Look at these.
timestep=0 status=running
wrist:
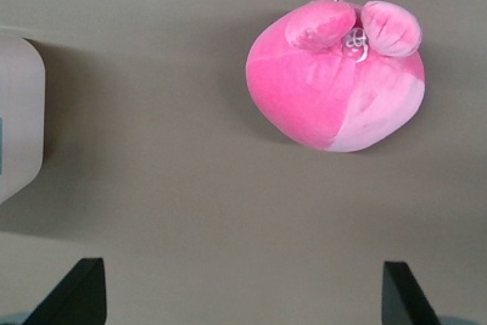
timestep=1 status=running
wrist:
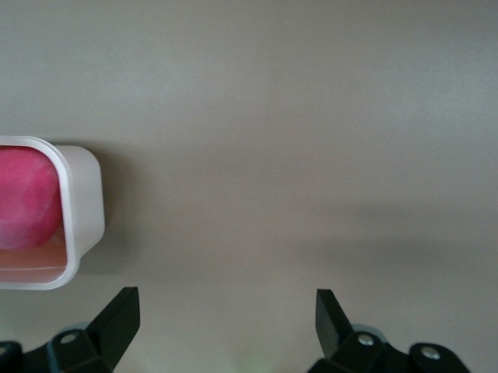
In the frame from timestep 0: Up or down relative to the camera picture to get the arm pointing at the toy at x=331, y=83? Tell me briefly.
Up from the camera's view.
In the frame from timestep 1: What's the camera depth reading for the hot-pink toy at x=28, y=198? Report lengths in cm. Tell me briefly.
Around 42.5cm.
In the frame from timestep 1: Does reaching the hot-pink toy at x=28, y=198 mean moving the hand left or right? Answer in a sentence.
It's left for the hot-pink toy at x=28, y=198.
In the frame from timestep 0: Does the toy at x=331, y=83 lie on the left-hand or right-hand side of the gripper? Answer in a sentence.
I'd say right.
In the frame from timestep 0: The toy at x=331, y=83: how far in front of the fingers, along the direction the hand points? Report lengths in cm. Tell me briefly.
26.5cm.
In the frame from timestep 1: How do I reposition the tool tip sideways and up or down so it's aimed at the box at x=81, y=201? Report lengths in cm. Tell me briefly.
25.2cm left and 0.2cm up, then it's aligned.
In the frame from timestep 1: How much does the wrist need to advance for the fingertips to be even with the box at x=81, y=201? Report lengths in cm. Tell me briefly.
31.0cm more.
